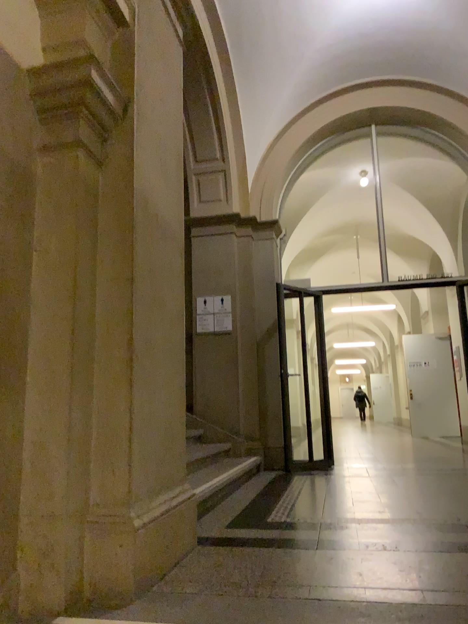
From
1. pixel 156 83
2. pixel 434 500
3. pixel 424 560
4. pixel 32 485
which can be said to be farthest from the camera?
pixel 434 500

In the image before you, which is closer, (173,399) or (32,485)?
(32,485)

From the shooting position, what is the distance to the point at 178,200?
279 centimetres

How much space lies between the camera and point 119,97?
222 centimetres

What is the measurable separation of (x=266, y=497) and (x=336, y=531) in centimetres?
100

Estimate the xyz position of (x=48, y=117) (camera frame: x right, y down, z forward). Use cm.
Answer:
(-73, -75, 207)

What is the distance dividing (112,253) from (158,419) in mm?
774

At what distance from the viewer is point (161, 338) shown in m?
2.45

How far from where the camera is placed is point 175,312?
8.66 ft

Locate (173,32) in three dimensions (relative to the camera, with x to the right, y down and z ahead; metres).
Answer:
(-0.34, -1.55, 2.93)

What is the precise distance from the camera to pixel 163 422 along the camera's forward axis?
239 centimetres

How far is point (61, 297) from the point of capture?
6.42ft

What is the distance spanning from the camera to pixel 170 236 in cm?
269

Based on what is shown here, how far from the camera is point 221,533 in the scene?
2729 millimetres

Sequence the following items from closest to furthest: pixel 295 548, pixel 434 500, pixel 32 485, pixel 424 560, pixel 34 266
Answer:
pixel 32 485 < pixel 34 266 < pixel 424 560 < pixel 295 548 < pixel 434 500

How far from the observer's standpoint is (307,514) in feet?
10.3

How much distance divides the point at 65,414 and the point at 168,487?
706 millimetres

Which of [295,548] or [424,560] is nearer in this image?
[424,560]

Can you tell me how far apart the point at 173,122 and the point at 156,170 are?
0.35 meters

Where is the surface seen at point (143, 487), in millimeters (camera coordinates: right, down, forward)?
(-354, 723, 2059)

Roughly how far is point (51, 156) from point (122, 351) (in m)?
0.82

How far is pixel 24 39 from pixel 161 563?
2216 millimetres

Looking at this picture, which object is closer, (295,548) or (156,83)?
(295,548)
